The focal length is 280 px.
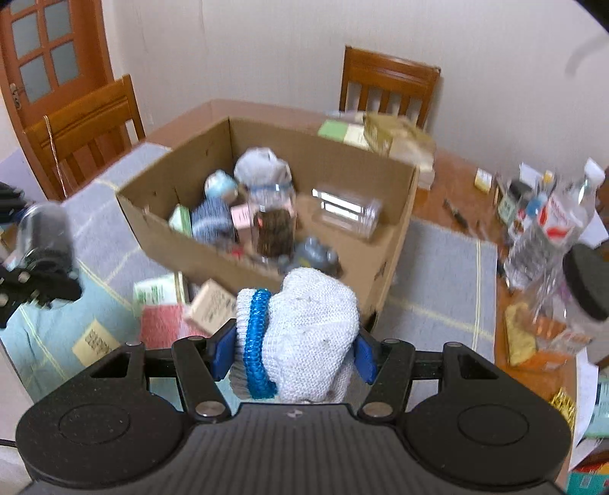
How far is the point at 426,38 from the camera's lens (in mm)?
735

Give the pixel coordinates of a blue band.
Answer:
(257,342)

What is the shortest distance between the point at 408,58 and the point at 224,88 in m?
0.935

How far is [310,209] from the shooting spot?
40.4cm

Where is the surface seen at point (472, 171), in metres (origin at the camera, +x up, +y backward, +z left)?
(0.203, -0.526, -0.401)

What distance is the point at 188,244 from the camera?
23.1 cm

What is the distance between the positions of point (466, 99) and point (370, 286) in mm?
1035

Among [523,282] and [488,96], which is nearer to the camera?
[523,282]

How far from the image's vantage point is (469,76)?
2.501ft

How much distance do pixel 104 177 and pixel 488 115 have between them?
129.7cm

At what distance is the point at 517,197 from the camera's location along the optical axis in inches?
14.09

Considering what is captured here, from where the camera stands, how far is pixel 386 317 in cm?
29.8

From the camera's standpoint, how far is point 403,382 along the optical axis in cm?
6.7

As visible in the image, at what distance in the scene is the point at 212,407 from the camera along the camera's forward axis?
5.7 centimetres

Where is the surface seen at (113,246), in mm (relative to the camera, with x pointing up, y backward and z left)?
(20, -351, 262)

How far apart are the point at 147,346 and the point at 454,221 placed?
0.462 meters

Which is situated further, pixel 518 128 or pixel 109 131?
pixel 518 128

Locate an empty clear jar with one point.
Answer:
(348, 211)

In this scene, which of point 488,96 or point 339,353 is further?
point 488,96
